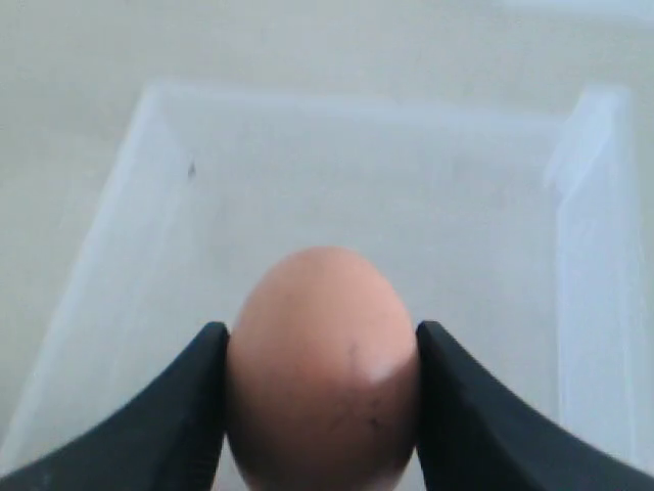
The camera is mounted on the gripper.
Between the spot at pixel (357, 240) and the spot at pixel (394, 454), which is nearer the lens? the spot at pixel (394, 454)
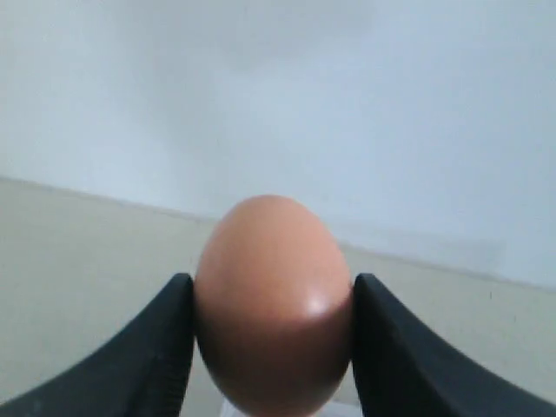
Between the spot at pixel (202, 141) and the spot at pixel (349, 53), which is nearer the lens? the spot at pixel (349, 53)
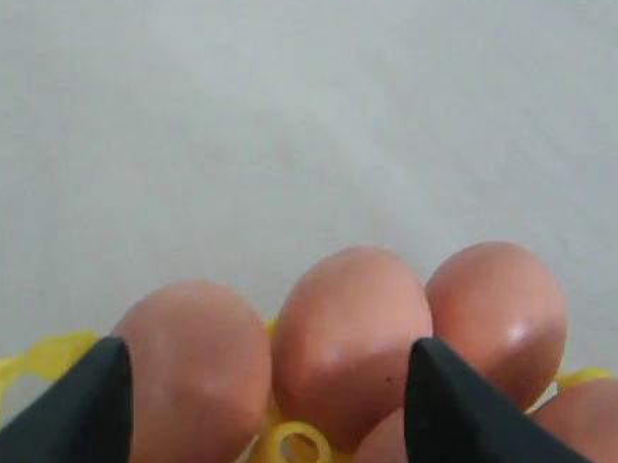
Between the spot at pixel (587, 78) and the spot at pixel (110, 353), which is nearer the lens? the spot at pixel (110, 353)
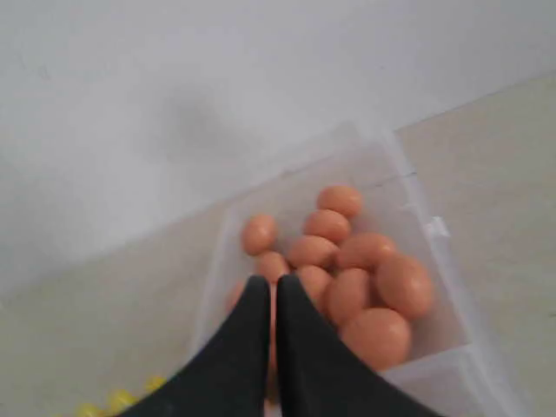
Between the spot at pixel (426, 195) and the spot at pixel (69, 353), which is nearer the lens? the spot at pixel (426, 195)
